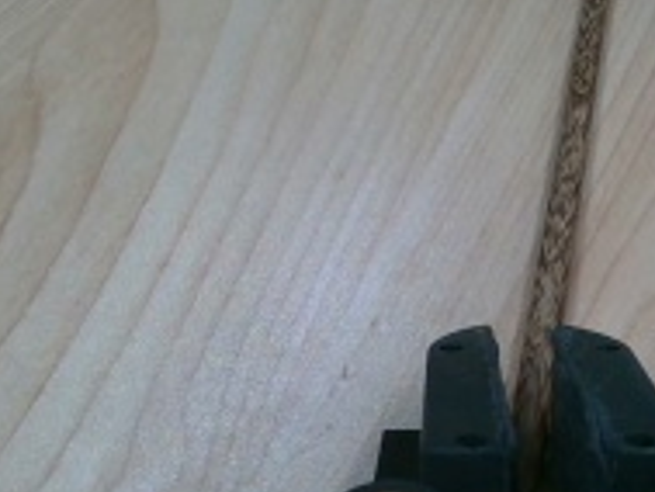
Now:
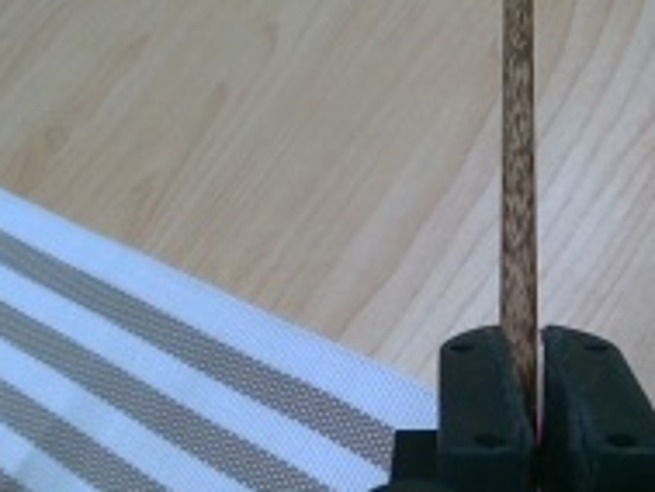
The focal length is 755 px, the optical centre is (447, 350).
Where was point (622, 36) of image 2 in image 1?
[91, 274]
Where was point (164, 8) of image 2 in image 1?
out of view
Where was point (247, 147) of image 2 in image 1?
out of view
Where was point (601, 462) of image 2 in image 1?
on the gripper
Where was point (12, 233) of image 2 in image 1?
out of view
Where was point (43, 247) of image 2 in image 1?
out of view
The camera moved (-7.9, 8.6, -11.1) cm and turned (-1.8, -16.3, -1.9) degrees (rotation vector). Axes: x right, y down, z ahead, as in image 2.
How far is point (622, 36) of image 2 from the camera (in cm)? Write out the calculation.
In image 1: (91, 274)
Lens distortion: small
With the camera's turn undone = (91, 274) rotated by (1.8, 16.3, 1.9) degrees = (330, 250)
Shift in x = 330 − 622 = -292 px
Pixels from centre = 330 − 447 = -117 px
Depth = (focal length × move right − pixels from centre × move ahead) ÷ shift = (755 × (-7.9) − (-117) × (-11.1)) ÷ (-292) = (-5964.5 − 1298.7) ÷ (-292) = -7263.2 ÷ (-292) = 24.9 cm
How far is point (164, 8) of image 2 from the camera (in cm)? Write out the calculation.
In image 1: out of view, so can't triangulate
Depth ≈ 32.0 cm
